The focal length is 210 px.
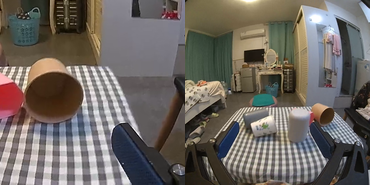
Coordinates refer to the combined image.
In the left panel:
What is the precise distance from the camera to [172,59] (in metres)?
1.556

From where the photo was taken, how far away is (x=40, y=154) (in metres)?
0.267

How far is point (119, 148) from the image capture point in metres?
0.110

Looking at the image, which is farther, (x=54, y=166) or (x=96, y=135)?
(x=96, y=135)

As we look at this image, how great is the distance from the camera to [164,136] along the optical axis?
2.304ft

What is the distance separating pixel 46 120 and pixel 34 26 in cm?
188.1

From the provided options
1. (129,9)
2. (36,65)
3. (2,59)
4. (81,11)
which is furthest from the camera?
(81,11)

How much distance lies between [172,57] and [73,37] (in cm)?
123.5

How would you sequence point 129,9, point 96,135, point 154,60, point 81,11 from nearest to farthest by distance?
point 96,135, point 129,9, point 154,60, point 81,11

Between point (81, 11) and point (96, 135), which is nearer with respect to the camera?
point (96, 135)

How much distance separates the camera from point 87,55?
1.937 metres

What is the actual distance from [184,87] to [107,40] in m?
0.933

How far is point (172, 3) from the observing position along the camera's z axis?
1.357 metres

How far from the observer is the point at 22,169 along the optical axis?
0.240 metres

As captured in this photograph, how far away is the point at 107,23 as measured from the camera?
4.459 feet

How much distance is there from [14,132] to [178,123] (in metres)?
1.046

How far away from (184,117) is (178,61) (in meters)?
0.561

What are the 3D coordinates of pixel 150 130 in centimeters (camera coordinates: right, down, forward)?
(32.1, 20.6, 111.5)

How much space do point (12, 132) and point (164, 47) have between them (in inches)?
55.71

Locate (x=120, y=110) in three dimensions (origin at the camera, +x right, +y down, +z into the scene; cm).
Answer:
(4.9, 3.1, 36.4)

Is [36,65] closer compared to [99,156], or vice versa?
[99,156]

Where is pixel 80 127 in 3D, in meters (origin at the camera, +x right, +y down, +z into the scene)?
(-0.017, 0.053, 0.321)

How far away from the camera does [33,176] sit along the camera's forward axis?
236 millimetres
